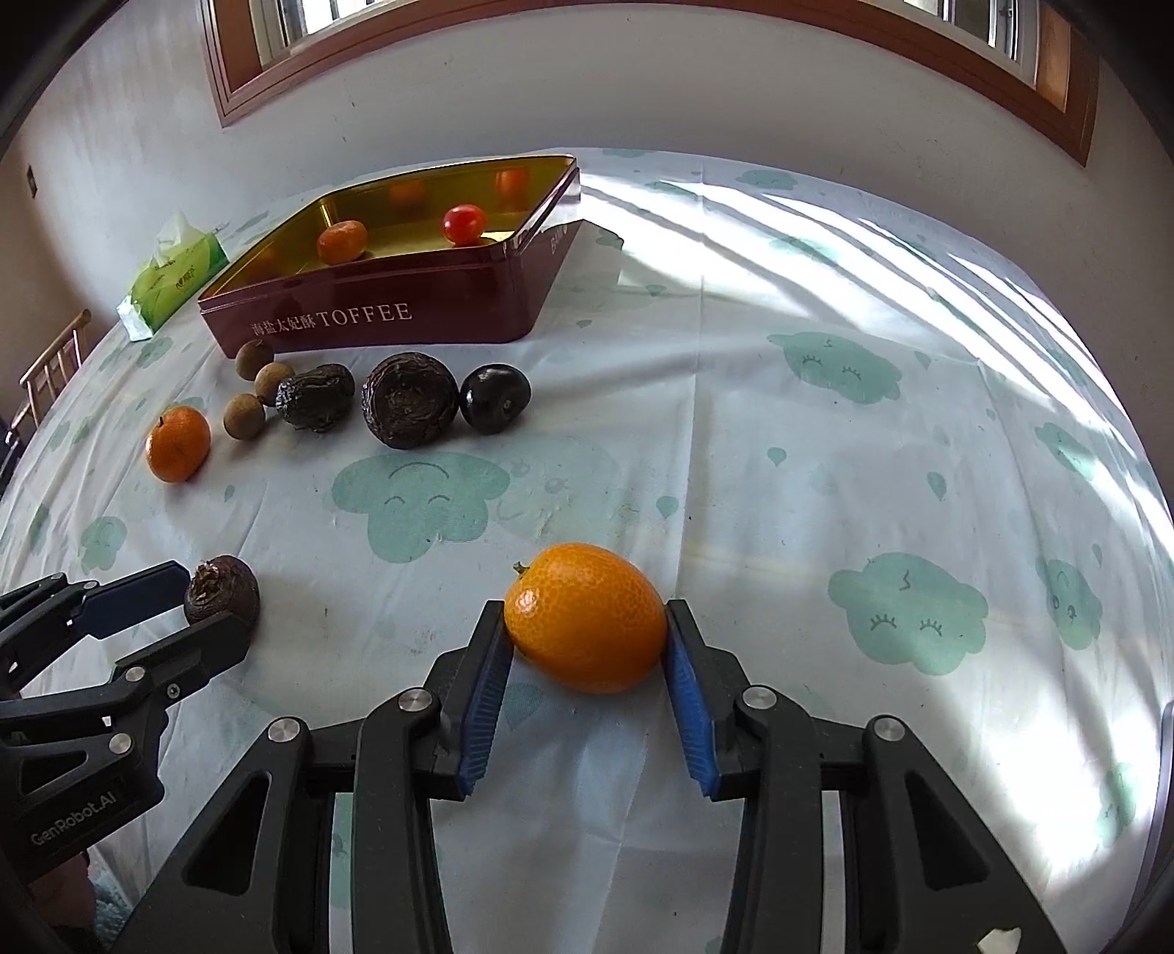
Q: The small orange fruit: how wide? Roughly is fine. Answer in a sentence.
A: My estimate is 4 centimeters.
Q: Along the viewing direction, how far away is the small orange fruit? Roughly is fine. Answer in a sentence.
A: It's about 10 centimeters away.
